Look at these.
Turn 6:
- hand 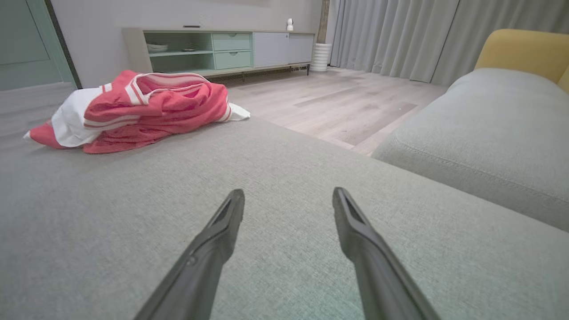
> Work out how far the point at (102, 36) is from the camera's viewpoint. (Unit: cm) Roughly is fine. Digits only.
162
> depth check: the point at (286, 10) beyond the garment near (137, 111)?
yes
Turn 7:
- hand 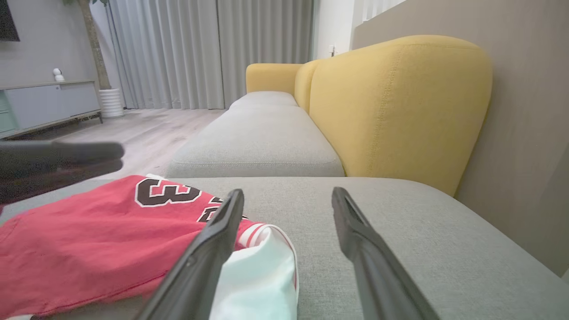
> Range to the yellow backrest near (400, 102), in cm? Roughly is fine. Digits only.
53
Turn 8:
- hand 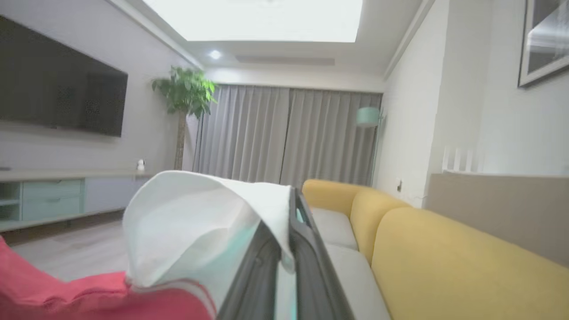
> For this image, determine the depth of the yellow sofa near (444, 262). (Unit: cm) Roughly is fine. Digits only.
59
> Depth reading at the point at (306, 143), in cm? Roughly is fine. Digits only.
362
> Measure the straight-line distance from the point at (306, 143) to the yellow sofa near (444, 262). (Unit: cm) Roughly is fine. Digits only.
314
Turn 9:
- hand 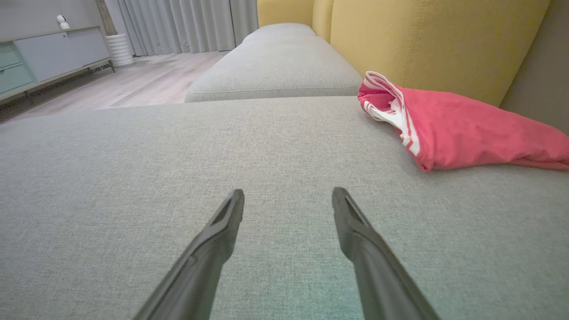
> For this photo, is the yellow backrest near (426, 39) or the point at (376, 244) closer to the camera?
point at (376, 244)
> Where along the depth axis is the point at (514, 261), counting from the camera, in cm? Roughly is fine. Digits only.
15
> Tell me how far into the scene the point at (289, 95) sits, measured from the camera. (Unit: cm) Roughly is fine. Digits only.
62
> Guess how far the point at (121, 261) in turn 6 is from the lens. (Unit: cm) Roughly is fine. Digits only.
15
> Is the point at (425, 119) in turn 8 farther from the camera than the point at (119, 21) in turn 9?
no
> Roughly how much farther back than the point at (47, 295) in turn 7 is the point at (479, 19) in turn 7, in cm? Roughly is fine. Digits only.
39
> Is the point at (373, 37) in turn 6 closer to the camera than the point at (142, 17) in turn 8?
no
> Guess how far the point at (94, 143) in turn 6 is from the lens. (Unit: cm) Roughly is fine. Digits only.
29
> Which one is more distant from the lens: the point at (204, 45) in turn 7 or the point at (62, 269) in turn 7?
point at (204, 45) in turn 7
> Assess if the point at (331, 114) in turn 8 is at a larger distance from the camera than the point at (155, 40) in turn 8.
yes
